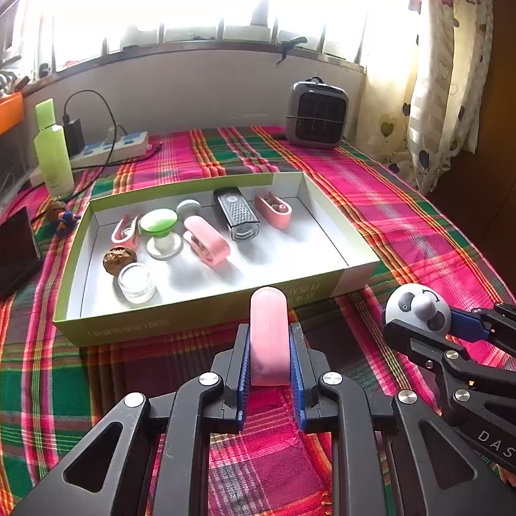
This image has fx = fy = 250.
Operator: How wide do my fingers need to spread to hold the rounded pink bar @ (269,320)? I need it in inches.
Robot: 0.7 in.
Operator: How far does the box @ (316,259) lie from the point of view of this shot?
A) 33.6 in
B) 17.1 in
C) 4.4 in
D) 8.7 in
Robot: D)
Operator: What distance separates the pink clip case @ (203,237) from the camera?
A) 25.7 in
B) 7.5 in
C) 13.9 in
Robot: B)
